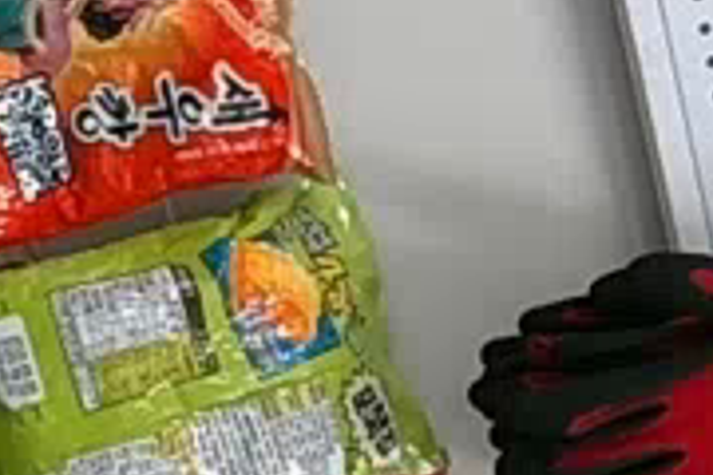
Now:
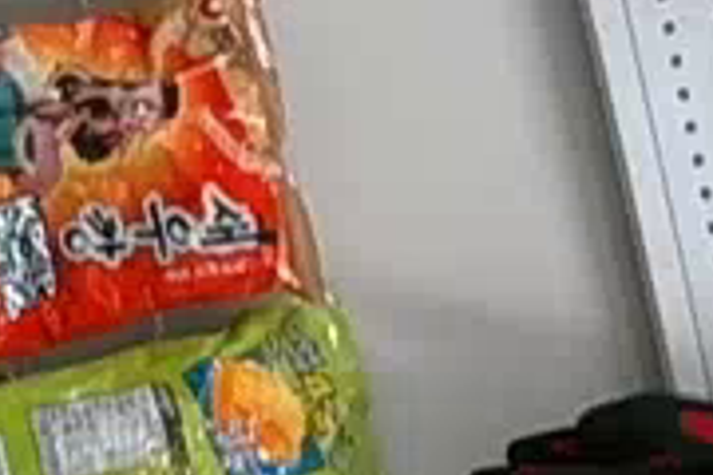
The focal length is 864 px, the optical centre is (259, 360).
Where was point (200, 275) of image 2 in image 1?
[212, 154]
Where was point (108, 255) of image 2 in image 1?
[121, 136]
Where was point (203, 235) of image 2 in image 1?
[215, 114]
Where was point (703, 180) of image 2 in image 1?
[709, 47]
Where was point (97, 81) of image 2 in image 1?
out of view
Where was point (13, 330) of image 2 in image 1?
[29, 213]
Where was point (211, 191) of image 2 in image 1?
[222, 70]
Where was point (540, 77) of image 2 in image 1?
out of view
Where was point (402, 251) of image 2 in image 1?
[409, 133]
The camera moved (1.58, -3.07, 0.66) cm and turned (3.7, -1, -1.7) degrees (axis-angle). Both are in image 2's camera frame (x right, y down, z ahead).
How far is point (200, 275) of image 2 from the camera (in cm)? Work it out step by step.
Match in image 1: (212, 154)
Lens distortion: small
Without the rotation = (212, 154) rotated by (-3.7, 1, 1.7) degrees = (233, 211)
Disparity in y = 211 - 275 = -64 px
Pixels from centre = 211 - 360 = -149 px
Depth = (focal length * move down - pixels from centre * move ahead) / disparity = (864 * (-3.07) - (-149) * 0.66) / (-64) = (-2652.48 - (-98.34)) / (-64) = -2554.14 / (-64) = 39.9 cm
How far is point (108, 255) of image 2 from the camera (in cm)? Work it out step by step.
Match in image 1: (121, 136)
Lens distortion: small
Without the rotation = (121, 136) rotated by (-3.7, 1, 1.7) degrees = (144, 191)
Disparity in y = 191 - 255 = -64 px
Pixels from centre = 191 - 360 = -169 px
Depth = (focal length * move down - pixels from centre * move ahead) / disparity = (864 * (-3.07) - (-169) * 0.66) / (-64) = (-2652.48 - (-111.54)) / (-64) = -2540.94 / (-64) = 39.7 cm
